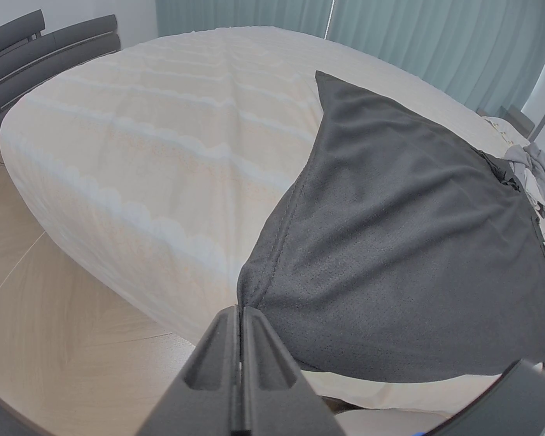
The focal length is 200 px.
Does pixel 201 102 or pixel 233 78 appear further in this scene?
pixel 233 78

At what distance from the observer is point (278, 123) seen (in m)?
0.20

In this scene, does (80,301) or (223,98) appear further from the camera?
(80,301)

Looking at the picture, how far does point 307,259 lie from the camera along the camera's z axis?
4.40 inches

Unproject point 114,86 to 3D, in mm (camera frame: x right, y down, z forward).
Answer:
(-220, -191, 198)

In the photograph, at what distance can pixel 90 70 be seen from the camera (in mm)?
223

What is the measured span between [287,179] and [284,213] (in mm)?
35

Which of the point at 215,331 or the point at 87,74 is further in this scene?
the point at 87,74

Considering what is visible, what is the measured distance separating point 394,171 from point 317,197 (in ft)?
0.29

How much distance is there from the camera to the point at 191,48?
1.157ft

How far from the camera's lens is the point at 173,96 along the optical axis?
196mm

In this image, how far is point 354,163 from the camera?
0.17 m

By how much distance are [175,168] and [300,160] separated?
103 millimetres

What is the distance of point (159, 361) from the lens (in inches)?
13.94

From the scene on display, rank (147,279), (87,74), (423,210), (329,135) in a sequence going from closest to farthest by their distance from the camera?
(147,279) → (423,210) → (329,135) → (87,74)

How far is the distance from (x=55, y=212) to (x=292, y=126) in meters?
0.27

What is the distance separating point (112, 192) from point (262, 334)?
0.448 ft

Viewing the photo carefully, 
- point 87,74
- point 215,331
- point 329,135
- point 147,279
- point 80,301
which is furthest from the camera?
point 80,301

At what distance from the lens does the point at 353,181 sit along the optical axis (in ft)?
0.50

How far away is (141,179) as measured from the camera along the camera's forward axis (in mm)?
126

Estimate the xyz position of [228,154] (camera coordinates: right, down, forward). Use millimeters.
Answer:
(-34, -51, 153)

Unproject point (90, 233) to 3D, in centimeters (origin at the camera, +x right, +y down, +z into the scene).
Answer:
(-14.4, 1.4, 12.1)

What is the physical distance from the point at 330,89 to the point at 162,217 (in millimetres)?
280
